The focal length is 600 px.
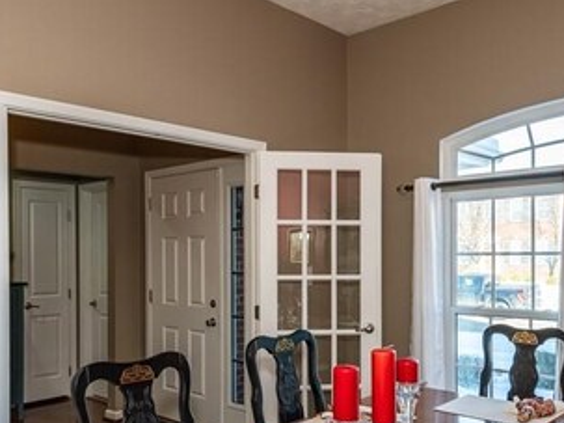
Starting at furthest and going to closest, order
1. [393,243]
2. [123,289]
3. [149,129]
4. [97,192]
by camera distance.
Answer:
[97,192] → [123,289] → [393,243] → [149,129]

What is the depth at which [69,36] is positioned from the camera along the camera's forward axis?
3024mm

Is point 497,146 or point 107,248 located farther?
point 107,248

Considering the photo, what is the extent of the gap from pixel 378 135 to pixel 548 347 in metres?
1.86

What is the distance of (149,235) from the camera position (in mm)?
5260

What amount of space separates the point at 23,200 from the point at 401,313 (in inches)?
150

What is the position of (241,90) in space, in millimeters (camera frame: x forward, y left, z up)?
(3797, 234, 721)

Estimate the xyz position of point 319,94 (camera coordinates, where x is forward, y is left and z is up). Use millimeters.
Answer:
(4320, -277, 808)

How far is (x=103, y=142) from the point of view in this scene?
17.0 ft

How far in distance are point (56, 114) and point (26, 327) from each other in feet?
11.6

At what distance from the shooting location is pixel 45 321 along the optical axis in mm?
5936

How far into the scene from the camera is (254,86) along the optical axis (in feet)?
12.7

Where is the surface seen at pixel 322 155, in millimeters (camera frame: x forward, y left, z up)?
(3860, -272, 343)

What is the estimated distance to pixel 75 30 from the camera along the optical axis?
3.04 m

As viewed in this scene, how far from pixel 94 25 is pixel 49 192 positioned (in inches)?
132

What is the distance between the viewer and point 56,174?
16.7 ft

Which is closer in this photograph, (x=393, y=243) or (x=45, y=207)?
(x=393, y=243)

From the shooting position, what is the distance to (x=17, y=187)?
19.2 feet

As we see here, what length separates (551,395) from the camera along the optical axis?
10.7 feet

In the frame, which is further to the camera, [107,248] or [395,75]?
[107,248]

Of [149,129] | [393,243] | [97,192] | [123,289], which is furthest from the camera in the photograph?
[97,192]

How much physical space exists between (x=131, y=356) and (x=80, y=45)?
9.68 ft

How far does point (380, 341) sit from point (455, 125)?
149 centimetres
